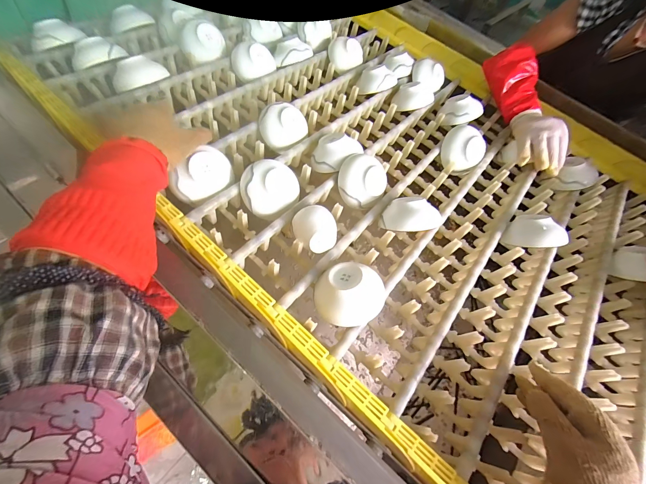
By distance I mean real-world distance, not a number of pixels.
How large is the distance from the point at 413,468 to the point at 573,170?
28.29 inches

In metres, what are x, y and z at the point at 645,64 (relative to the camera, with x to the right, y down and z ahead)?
(0.721, -0.397, 0.629)

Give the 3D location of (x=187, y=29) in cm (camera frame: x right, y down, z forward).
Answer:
(-31.2, -49.0, 64.7)

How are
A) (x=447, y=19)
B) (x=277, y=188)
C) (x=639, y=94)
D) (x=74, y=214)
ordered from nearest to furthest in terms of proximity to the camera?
(x=74, y=214) < (x=277, y=188) < (x=639, y=94) < (x=447, y=19)

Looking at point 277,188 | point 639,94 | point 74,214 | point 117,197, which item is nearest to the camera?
point 74,214

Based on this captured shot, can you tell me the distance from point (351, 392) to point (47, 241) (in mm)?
351

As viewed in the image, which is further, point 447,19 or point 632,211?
point 447,19

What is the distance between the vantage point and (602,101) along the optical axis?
0.715 metres

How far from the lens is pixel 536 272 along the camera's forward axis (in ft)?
1.725

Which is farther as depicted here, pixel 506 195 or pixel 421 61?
pixel 421 61

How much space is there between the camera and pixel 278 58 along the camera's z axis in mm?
705

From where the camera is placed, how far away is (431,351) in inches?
16.05

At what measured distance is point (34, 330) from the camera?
0.531 ft

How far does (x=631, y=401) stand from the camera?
1.452ft

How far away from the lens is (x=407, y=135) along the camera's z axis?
0.734 meters

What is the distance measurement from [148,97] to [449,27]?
0.886 metres

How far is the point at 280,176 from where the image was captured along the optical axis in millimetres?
519

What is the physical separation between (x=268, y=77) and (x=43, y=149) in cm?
46.2

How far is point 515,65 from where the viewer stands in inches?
27.26

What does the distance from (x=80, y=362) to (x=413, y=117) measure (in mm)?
746

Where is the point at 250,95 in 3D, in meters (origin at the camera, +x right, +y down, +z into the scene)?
(-0.166, -0.337, 0.646)

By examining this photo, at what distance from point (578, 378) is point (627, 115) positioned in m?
0.719

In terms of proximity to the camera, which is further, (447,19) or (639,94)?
(447,19)
